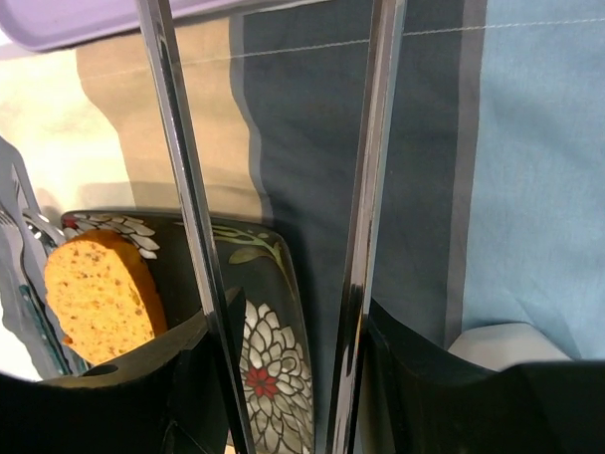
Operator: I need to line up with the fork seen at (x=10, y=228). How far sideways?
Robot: left 26.5 centimetres
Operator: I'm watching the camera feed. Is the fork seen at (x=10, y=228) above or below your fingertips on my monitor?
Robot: above
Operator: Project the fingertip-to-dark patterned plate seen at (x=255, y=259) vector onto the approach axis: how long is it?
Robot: 6.6 centimetres
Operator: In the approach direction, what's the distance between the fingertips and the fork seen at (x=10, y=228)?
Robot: 15.6 centimetres
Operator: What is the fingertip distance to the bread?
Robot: 19.2 centimetres
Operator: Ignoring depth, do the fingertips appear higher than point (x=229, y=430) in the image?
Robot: yes
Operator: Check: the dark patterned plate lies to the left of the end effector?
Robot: yes
